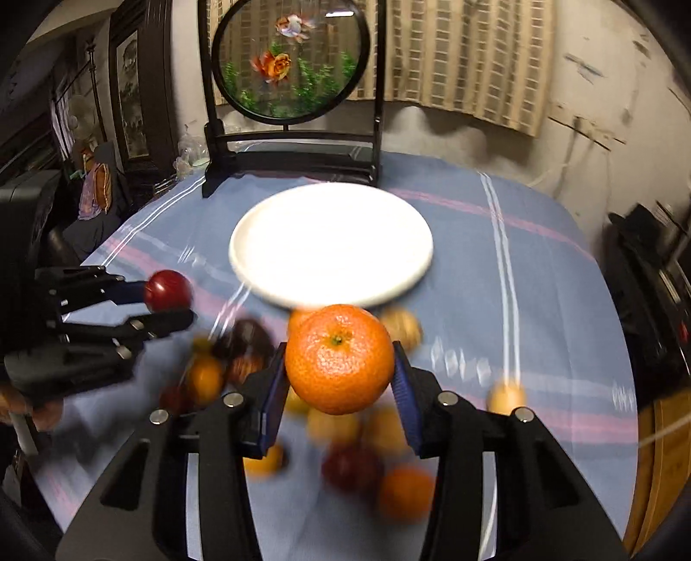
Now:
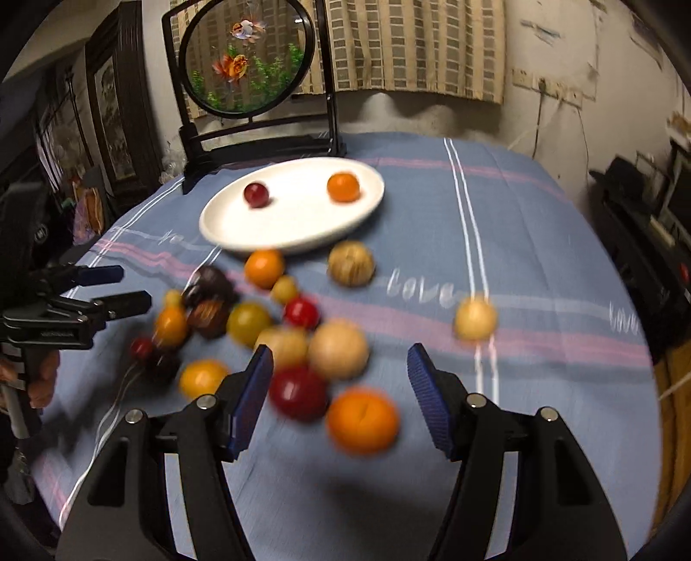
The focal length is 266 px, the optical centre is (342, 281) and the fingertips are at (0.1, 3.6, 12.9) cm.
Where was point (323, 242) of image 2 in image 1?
[371, 303]
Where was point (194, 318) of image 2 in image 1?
[232, 377]
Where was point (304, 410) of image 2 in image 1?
[356, 484]
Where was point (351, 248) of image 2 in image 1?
[401, 316]
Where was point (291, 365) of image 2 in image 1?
[345, 443]
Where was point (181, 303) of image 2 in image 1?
[213, 352]
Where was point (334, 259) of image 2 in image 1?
[383, 325]
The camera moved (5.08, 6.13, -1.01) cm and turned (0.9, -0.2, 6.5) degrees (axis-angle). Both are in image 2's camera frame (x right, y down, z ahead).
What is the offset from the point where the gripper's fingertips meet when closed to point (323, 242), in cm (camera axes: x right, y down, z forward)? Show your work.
Match in image 1: (371, 303)
Lens distortion: small
Corrected for the turn = (371, 303) rotated by (-0.9, 0.2, -6.5) degrees = (375, 304)
Shift in y = 304 − 242 = 62 px
Pixels from centre = 304 − 281 = 23 px
Depth = (focal length × move down − pixels from centre × move ahead) / shift = (266 × 6.13 − 23 × (-1.01)) / 62 = (1630.58 − (-23.23)) / 62 = 1653.81 / 62 = 26.7 cm
Right of the camera = (x − centre x) × depth / focal length = (323 − 342) × 26.7 / 266 = -1.9 cm
Down from the camera = (y − centre y) × depth / focal length = (242 − 281) × 26.7 / 266 = -3.9 cm
From the fingertips = (right, down, depth) − fingertips = (-1.9, -3.9, 26.7) − (0.1, 3.6, 12.9) = (-2.0, -7.5, 13.8) cm
If I closed now, would that point be between the fingertips? no
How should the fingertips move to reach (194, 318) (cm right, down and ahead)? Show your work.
Match in image 1: (232, 377)
Lens distortion: too large to triangulate
Estimated depth ≈ 21.6 cm
Right of the camera ≈ -13.6 cm
Down from the camera ≈ 3.4 cm
From the fingertips = (right, down, depth) − fingertips = (-13.6, 3.4, 21.6) − (0.1, 3.6, 12.9) = (-13.7, -0.2, 8.7) cm
If I closed now, would that point be between the fingertips? no
